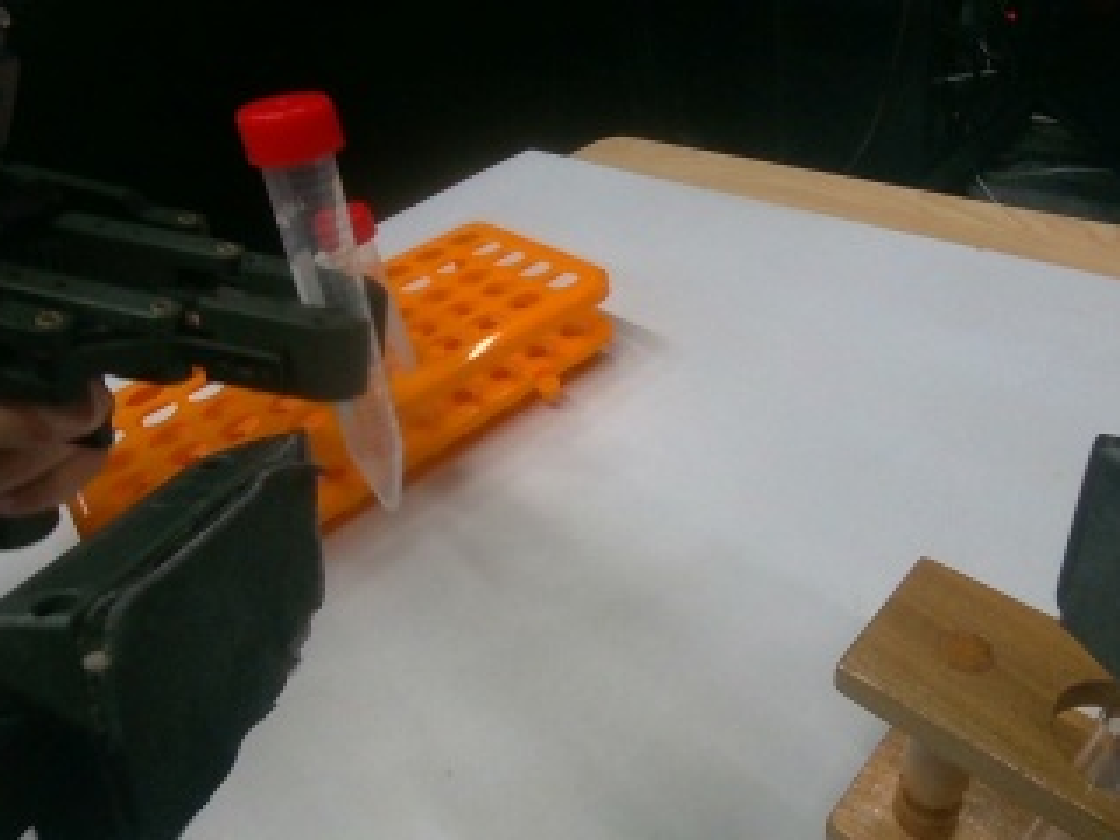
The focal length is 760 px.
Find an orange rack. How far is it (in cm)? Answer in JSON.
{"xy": [502, 295], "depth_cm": 36.9}
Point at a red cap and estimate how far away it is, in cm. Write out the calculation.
Position in the image: (288, 120)
Opposite edges: (244, 138), (336, 120)
Apparent span = √((336 − 244)² + (138 − 120)²) = 94 px
Real span ≈ 2.1 cm
Distance from the camera = focal length × real span ÷ apparent span = 760 × 2.1 ÷ 94 = 17.0 cm
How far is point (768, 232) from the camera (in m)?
0.473
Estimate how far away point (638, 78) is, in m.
1.618
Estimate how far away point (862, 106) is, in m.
1.474
